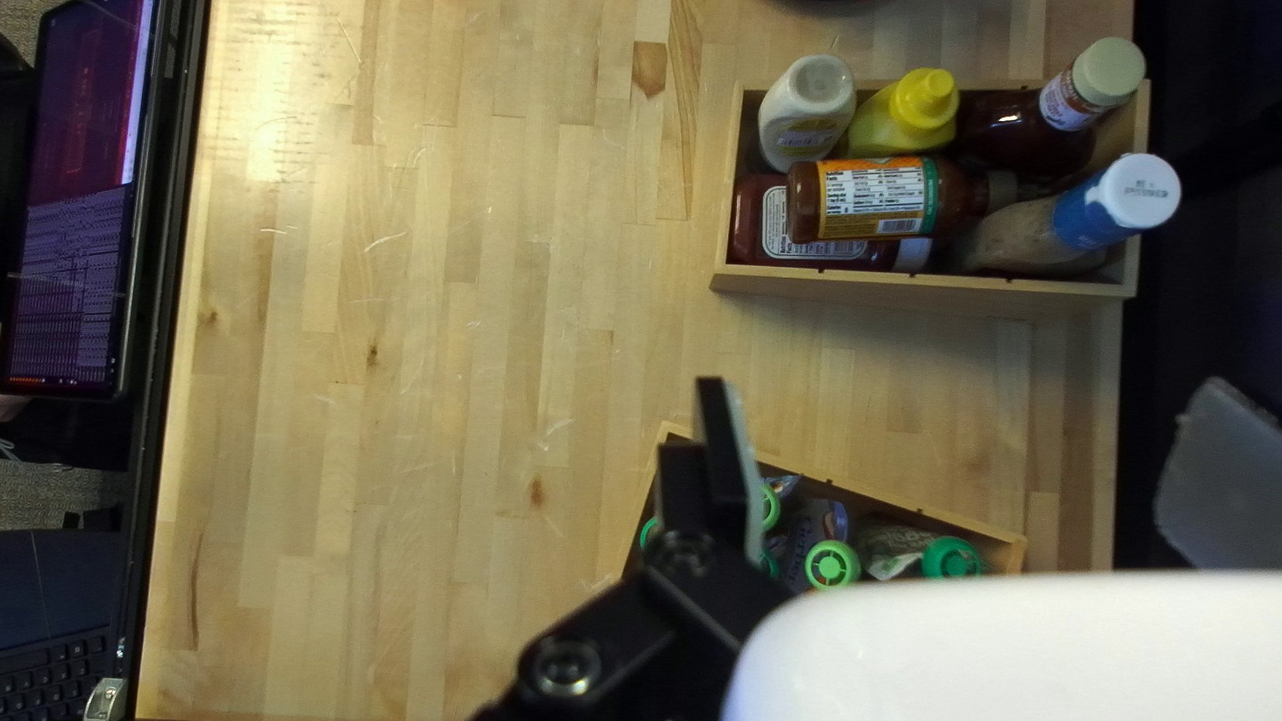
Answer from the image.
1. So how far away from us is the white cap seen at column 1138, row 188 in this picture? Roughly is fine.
0.43 metres.
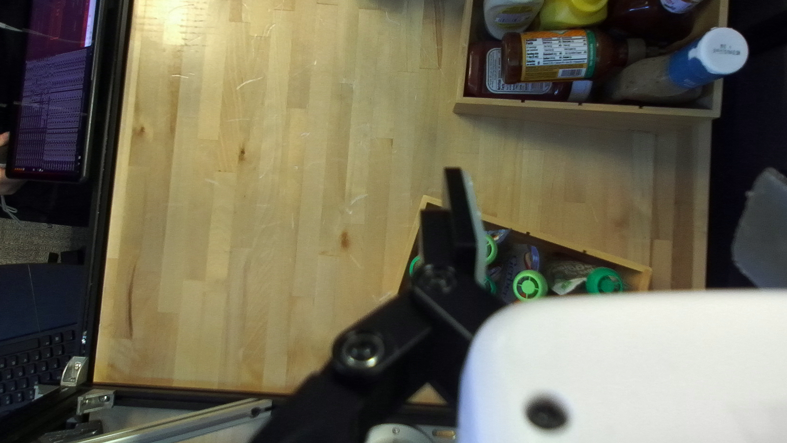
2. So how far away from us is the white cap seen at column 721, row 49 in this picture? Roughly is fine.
0.43 metres.
